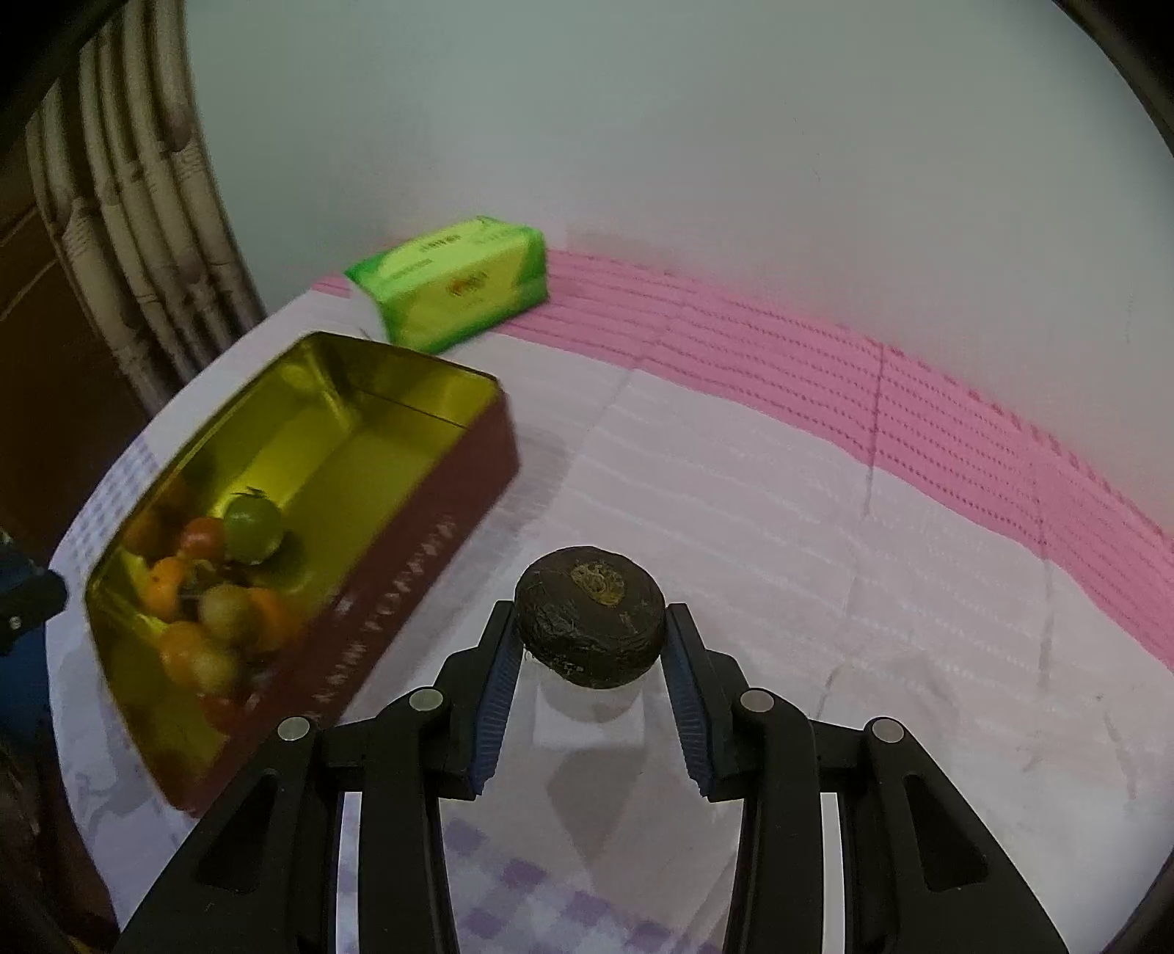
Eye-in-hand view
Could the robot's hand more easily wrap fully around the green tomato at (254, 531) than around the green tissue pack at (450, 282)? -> Yes
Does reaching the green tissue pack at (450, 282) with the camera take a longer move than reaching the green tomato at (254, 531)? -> Yes
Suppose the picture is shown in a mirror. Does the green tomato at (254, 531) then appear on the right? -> Yes
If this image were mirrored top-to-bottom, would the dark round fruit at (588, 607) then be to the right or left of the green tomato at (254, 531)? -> Right
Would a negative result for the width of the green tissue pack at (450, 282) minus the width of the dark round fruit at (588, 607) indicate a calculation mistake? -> Yes
